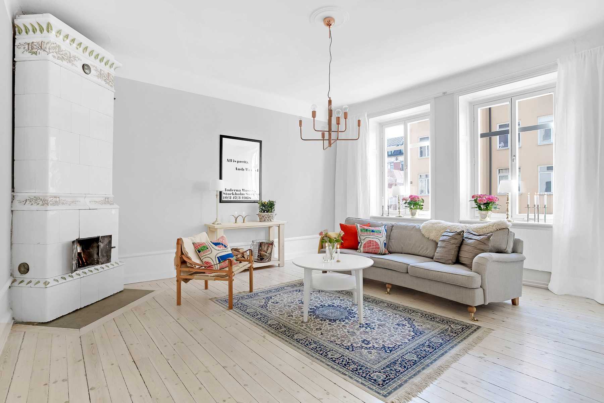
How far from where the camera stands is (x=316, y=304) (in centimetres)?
338

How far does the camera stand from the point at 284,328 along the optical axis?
275 centimetres

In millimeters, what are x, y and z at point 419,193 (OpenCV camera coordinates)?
(2180, -152, 5738)

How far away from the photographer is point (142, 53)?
4.07 m

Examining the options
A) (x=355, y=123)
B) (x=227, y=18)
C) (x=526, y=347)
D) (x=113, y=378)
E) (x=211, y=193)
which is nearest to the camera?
(x=113, y=378)

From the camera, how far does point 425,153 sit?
5.61 meters

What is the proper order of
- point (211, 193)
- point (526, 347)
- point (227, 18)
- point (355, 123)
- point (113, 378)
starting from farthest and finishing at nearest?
1. point (355, 123)
2. point (211, 193)
3. point (227, 18)
4. point (526, 347)
5. point (113, 378)

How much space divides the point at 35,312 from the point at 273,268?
10.1 feet

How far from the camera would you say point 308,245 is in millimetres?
6289

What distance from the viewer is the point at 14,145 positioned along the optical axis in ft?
9.62

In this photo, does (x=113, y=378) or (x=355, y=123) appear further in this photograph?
(x=355, y=123)

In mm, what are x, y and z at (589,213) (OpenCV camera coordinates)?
(3303, 137, 3559)

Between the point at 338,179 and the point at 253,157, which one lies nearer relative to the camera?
the point at 253,157

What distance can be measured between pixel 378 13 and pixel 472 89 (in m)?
2.34

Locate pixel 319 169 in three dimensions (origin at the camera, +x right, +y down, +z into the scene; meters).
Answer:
(0.36, -0.68, 6.50)

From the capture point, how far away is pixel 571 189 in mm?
3693

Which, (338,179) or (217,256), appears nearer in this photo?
(217,256)

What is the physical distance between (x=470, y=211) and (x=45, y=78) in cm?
566

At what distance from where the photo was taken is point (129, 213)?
4.20m

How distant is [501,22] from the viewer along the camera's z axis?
131 inches

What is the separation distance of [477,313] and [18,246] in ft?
14.8

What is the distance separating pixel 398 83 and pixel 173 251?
4447 mm

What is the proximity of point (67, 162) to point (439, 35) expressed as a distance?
4276 mm
